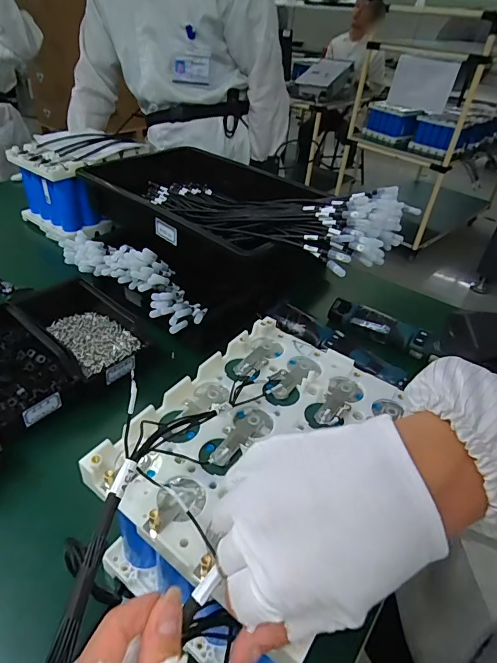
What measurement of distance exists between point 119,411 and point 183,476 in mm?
253

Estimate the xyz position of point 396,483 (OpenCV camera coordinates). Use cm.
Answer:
(6.9, 7.1, 20.3)

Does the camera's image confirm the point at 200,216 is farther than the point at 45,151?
No

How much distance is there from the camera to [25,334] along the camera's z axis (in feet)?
1.700

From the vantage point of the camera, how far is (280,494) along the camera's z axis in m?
0.205

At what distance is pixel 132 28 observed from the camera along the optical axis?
0.949 meters

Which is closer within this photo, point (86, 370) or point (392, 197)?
point (86, 370)

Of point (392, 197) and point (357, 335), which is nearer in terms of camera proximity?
point (392, 197)

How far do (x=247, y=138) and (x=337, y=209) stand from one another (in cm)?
61.6

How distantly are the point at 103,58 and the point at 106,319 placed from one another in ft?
2.889

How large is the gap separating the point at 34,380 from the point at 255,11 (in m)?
0.895

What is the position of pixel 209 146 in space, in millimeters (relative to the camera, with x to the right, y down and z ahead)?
(-102, -489, 1070)

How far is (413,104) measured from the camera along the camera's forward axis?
232.0 centimetres

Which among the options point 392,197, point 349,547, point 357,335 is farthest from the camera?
point 357,335

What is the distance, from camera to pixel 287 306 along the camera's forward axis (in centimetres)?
66.8

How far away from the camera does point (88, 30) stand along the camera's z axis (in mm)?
1029

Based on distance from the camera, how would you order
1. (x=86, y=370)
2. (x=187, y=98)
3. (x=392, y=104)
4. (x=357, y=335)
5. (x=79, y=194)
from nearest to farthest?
(x=86, y=370)
(x=357, y=335)
(x=79, y=194)
(x=187, y=98)
(x=392, y=104)

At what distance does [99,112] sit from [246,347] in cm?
102.6

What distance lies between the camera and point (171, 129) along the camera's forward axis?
1.042 metres

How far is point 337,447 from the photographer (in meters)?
0.221

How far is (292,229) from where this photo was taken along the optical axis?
1.938ft

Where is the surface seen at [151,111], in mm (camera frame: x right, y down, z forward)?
(-255, -581, 1058)
